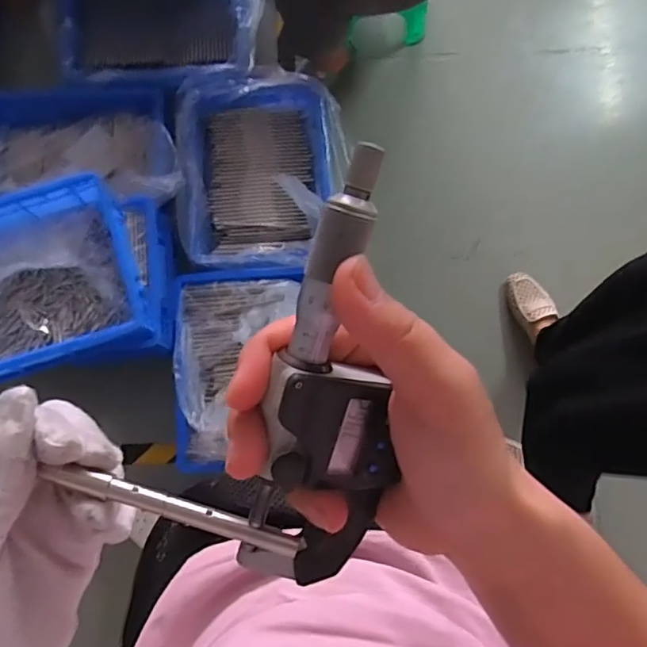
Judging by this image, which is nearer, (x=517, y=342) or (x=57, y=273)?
(x=57, y=273)

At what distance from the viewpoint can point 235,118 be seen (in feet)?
3.97

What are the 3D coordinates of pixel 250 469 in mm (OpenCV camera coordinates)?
(-25, 50, 188)

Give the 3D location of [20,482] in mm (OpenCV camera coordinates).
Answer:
(-106, 55, 194)

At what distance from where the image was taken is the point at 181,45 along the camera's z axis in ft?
4.13

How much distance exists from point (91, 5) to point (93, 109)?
20.8 centimetres

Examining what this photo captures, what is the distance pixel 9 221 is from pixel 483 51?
105.5 cm

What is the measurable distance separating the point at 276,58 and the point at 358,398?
1.32 metres

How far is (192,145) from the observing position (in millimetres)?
1187

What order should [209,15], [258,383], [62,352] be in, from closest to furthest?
[258,383] < [62,352] < [209,15]

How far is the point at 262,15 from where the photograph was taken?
1.28 m

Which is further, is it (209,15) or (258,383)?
(209,15)

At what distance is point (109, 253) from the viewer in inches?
39.81

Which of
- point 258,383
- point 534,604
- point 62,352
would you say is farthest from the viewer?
point 62,352

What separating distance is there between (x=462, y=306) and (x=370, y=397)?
106.5 cm

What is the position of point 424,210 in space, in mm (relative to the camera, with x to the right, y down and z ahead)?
(226, -253, 1243)

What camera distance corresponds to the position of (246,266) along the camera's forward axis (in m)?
1.13

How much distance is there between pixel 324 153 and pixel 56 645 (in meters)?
1.08

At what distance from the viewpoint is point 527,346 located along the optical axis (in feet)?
3.68

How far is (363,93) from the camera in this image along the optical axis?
1279 mm

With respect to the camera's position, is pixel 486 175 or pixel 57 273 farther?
pixel 486 175

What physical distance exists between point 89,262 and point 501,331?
827mm

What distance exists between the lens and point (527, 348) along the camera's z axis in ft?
3.68
